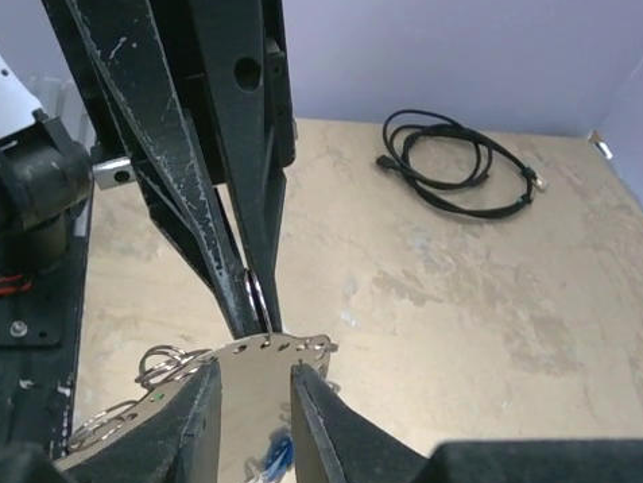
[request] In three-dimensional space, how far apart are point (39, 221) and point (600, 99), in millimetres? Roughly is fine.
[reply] 809
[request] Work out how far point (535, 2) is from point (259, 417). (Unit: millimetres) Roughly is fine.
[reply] 740
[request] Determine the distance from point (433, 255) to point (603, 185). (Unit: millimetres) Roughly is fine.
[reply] 332
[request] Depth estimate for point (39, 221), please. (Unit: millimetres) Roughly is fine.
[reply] 444
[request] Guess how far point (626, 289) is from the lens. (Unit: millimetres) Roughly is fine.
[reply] 701
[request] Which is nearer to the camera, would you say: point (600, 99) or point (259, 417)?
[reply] point (259, 417)
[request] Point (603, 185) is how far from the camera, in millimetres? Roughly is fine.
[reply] 843
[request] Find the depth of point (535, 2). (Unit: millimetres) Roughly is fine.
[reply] 765
